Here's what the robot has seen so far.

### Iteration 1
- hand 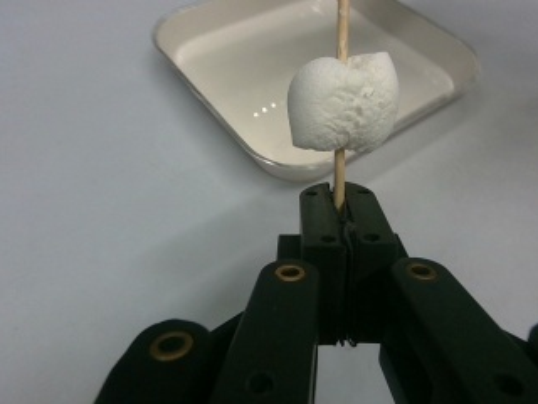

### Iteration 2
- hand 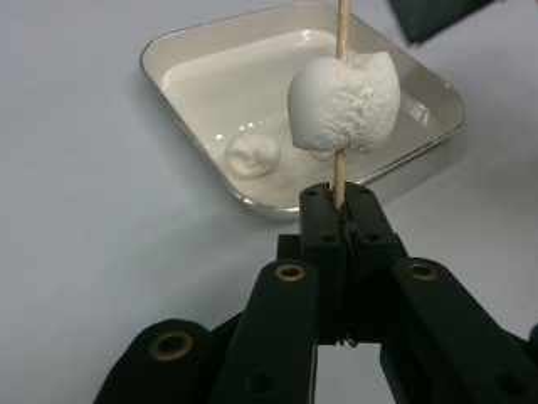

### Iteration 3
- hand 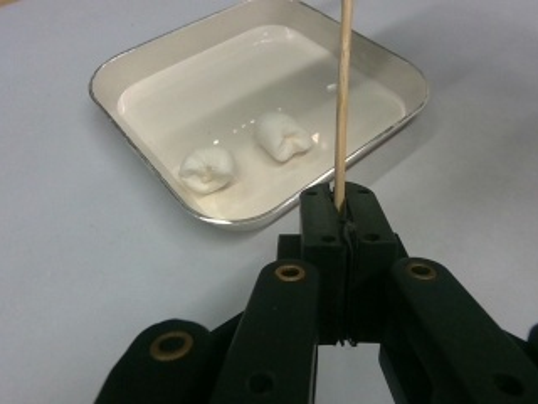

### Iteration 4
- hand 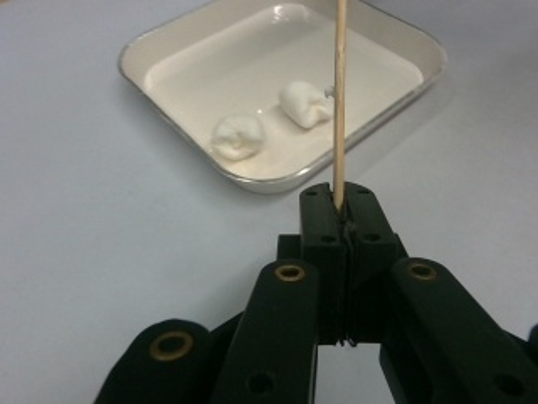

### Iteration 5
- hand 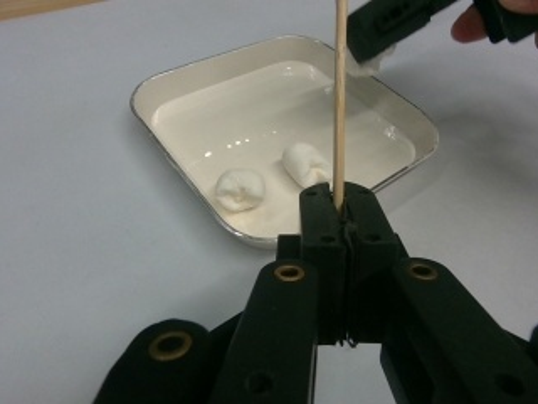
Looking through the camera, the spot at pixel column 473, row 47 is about 12.6 inches away.
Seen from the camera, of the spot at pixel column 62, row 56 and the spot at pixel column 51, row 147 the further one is the spot at pixel column 62, row 56.
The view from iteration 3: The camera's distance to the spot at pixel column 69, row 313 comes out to 6.2 inches.
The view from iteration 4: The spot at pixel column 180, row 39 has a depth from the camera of 9.7 inches.
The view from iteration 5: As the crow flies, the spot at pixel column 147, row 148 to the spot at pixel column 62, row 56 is 5.0 inches.
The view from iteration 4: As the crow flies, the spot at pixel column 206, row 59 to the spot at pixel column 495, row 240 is 7.9 inches.
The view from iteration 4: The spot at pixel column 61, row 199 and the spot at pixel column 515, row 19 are 12.2 inches apart.
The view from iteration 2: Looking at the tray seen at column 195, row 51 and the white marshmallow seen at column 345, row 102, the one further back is the tray.
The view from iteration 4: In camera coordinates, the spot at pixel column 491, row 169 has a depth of 6.9 inches.
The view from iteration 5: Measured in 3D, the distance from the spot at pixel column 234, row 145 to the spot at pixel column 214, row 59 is 2.8 inches.
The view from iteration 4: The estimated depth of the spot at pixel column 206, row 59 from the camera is 9.6 inches.
